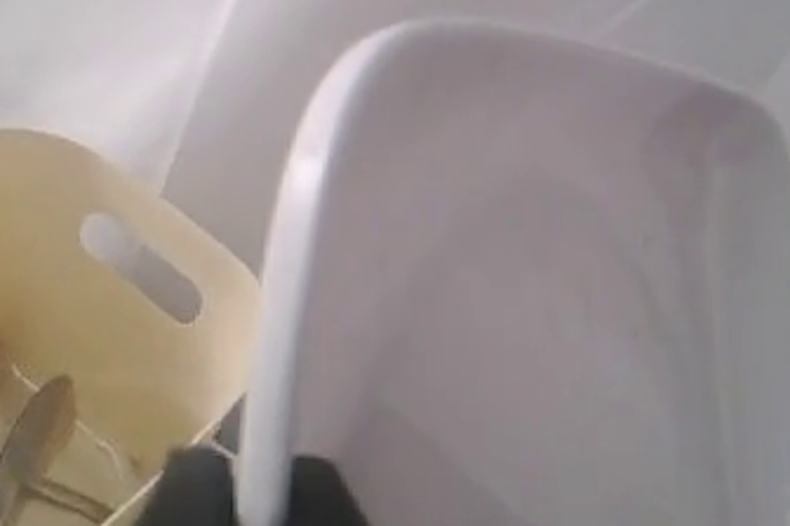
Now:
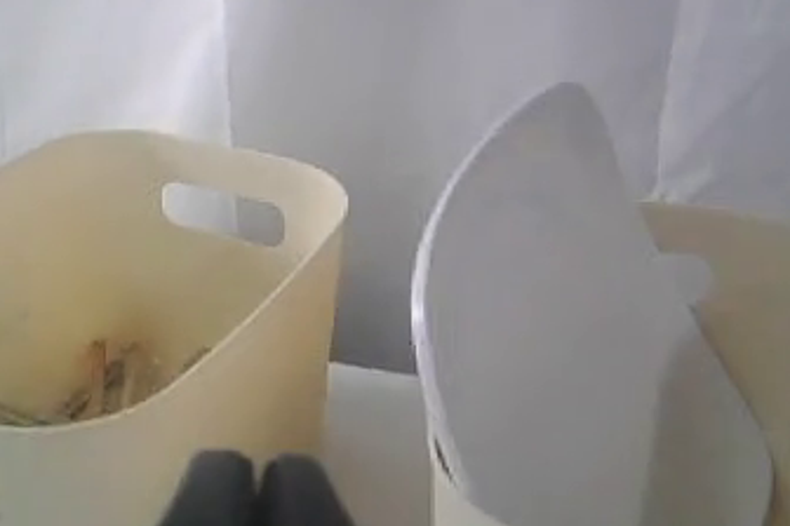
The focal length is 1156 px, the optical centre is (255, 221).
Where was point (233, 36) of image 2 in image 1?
[220, 70]
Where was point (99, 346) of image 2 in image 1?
out of view
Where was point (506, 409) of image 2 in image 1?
out of view
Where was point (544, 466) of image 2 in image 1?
out of view
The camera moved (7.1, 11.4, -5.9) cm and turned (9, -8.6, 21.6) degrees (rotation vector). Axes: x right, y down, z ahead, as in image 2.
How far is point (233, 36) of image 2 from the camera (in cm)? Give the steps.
Same point in image 1: (220, 70)
Lens distortion: small
Corrected for the turn = (220, 70) rotated by (-9, 8.6, -21.6) degrees = (371, 239)
Parallax in y = 239 − 36 = 203 px
Pixels from centre = 239 − 221 = 18 px
Depth = (focal length × move down − pixels from centre × move ahead) / parallax = (1156 × 11.4 − 18 × (-5.9)) / 203 = (13178.4 − (-106.2)) / 203 = 13284.6 / 203 = 65.4 cm
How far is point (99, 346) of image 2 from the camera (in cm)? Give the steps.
Same point in image 1: out of view, so can't triangulate
Depth ≈ 65.0 cm
